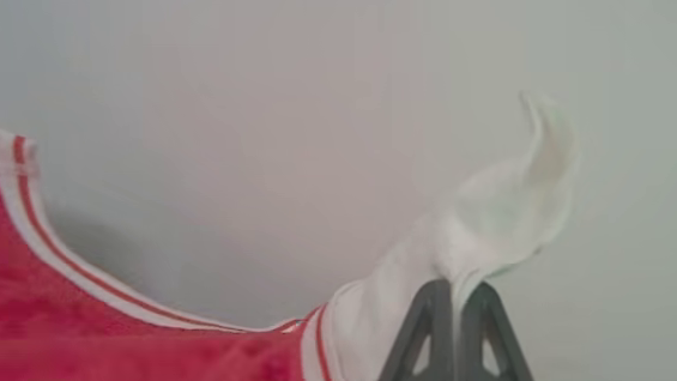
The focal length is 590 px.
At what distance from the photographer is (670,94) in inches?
7.16

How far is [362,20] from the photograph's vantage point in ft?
0.775

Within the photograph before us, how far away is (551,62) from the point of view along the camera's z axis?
0.199 metres

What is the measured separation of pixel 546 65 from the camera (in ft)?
0.654

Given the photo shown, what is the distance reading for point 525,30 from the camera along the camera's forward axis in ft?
0.673
